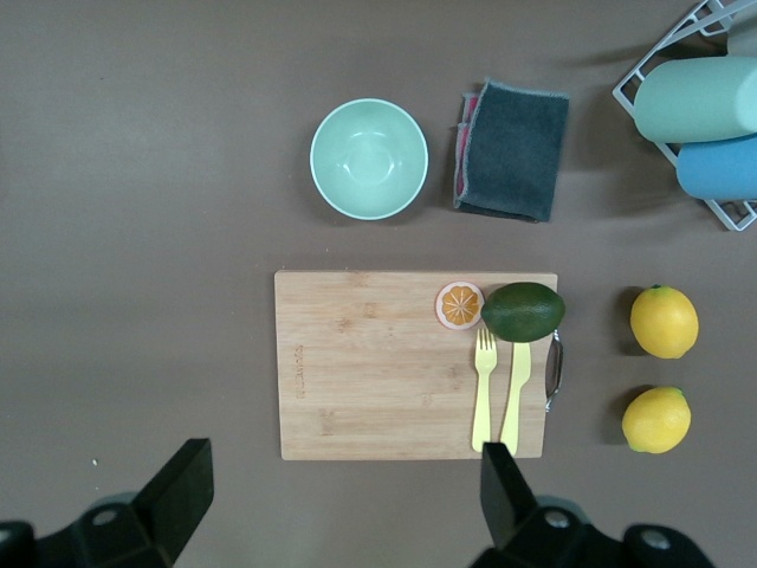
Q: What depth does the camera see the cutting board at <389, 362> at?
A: ~55.1 cm
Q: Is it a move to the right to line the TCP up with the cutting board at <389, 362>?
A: yes
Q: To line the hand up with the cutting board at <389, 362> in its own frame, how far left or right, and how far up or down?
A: right by 2.4 cm / down by 7.7 cm
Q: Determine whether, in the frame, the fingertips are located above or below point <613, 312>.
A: below
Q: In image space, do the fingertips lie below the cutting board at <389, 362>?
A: yes
